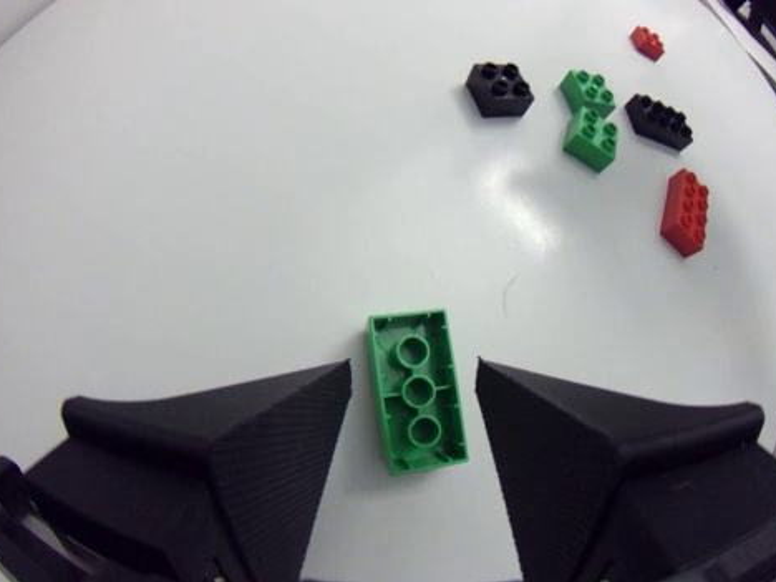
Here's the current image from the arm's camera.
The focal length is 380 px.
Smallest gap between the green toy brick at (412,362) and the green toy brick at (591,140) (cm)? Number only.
14.3
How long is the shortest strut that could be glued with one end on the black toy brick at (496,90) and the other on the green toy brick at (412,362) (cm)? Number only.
13.0
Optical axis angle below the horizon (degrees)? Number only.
74
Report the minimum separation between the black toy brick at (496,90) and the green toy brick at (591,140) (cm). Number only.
3.0
